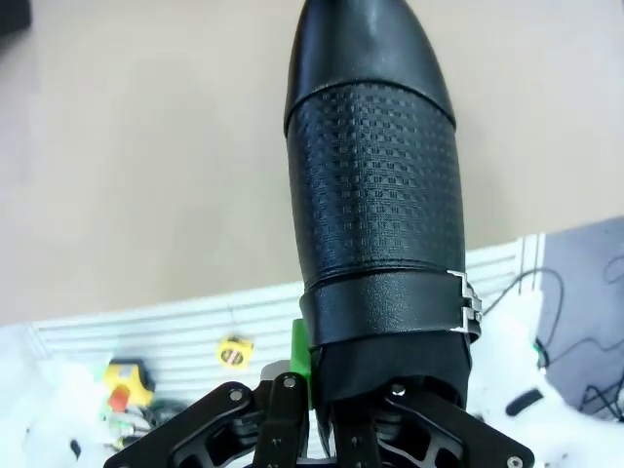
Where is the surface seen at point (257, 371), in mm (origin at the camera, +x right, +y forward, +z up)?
(-101, 609, -237)

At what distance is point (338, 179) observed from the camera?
118 mm

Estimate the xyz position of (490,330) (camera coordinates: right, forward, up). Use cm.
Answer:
(28.8, 51.4, -14.4)

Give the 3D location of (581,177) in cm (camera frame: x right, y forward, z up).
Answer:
(31.5, 32.7, 7.5)

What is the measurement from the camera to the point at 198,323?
56.3 centimetres

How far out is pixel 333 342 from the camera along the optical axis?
0.358ft

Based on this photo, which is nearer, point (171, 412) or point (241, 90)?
point (241, 90)

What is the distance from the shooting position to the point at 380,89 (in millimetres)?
119

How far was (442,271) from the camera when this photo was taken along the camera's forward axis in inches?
4.48

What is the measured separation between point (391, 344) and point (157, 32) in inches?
12.73

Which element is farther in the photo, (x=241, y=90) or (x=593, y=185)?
(x=593, y=185)

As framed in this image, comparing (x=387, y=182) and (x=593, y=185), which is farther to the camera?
(x=593, y=185)

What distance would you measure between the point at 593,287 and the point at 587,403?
1.195 metres

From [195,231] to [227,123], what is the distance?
0.378 ft

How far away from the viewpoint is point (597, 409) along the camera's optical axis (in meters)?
1.944

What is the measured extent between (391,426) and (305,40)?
14.4cm

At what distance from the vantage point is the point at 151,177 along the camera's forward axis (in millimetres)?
324

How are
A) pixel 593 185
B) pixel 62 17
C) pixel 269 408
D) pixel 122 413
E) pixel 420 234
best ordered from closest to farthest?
pixel 269 408, pixel 420 234, pixel 62 17, pixel 593 185, pixel 122 413

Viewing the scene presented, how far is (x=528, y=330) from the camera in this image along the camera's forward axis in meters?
0.554

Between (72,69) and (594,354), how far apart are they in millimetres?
2624

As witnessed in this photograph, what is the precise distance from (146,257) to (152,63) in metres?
0.204

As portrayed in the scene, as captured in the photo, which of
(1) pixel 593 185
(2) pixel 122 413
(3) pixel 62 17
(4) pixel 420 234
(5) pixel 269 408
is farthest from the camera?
(2) pixel 122 413

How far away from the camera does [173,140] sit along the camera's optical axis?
1.014 ft
